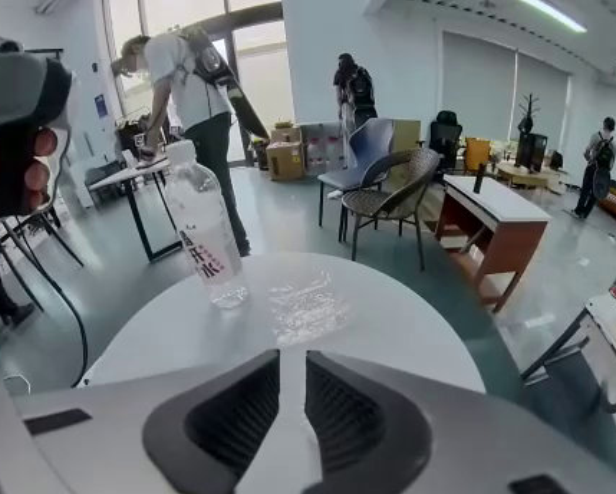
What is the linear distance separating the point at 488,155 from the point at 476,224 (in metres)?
2.644

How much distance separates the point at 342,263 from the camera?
378 mm

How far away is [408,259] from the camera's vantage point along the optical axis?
4.690ft

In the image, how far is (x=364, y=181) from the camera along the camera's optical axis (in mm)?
1469

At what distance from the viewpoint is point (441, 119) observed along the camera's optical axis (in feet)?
9.796

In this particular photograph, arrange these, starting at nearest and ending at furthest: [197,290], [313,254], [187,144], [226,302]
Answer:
[187,144]
[226,302]
[197,290]
[313,254]

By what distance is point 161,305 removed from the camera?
31.8cm

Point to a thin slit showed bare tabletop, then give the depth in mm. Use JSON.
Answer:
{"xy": [415, 331], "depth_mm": 264}

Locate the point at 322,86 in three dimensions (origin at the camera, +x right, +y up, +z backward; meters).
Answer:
(0.254, 2.562, -3.011)

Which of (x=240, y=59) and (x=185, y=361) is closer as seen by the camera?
(x=185, y=361)

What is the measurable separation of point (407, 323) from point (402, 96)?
4002 mm

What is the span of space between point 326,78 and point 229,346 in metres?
3.899

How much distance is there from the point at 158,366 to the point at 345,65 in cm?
310.3

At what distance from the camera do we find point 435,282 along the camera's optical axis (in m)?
1.235

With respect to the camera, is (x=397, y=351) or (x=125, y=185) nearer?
(x=397, y=351)

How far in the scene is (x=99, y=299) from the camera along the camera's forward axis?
50.79 inches

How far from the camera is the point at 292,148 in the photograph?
295.9 cm

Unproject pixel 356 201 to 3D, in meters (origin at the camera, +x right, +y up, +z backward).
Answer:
(0.301, 0.278, -1.304)
